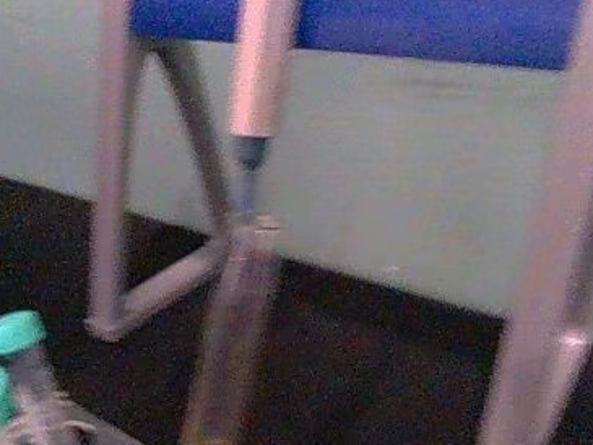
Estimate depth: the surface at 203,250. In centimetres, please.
Its depth is about 55.1 cm.
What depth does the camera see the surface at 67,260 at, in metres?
Approximately 0.567 m.
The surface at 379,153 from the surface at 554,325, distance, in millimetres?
Somewhere around 228 mm.
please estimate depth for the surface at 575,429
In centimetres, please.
37.1 cm, roughly.
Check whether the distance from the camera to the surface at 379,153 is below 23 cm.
No
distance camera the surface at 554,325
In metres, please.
I'd say 0.291 m.
